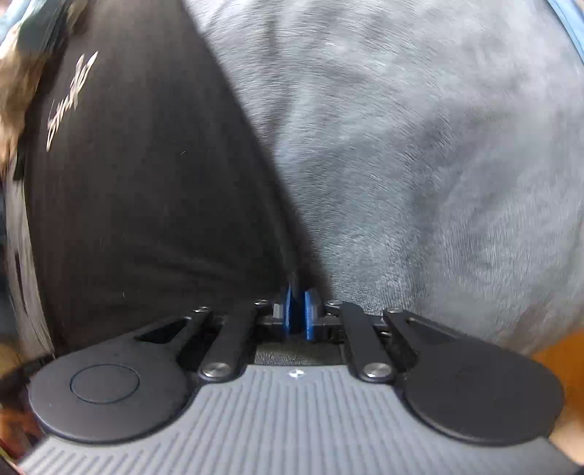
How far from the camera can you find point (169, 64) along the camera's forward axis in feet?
0.547

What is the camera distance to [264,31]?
0.527 feet

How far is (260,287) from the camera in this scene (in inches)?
6.57

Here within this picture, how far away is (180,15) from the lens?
163 millimetres

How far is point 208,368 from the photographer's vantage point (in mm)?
61

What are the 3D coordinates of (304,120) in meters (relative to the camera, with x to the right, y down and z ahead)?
(0.005, -0.073, 0.163)

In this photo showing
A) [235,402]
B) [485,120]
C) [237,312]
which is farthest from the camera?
[485,120]

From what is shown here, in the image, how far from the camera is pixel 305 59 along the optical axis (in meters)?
0.157

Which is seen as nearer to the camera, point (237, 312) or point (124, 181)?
point (237, 312)

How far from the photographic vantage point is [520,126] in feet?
0.387

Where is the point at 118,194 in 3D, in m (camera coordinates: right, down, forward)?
(-0.133, -0.030, 0.170)

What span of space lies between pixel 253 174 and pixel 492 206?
0.484 feet

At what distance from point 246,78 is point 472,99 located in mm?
151

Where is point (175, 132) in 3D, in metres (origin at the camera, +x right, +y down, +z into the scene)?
(-0.086, -0.073, 0.168)

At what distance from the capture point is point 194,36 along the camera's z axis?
0.163 meters

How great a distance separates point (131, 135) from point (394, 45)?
198mm

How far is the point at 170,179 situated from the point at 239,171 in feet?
0.166

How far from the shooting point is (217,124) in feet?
0.534

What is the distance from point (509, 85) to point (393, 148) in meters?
0.098

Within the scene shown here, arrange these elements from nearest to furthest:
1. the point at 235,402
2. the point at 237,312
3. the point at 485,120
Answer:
the point at 235,402, the point at 237,312, the point at 485,120

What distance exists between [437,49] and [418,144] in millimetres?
70

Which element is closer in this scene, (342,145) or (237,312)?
(237,312)

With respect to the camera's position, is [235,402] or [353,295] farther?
[353,295]
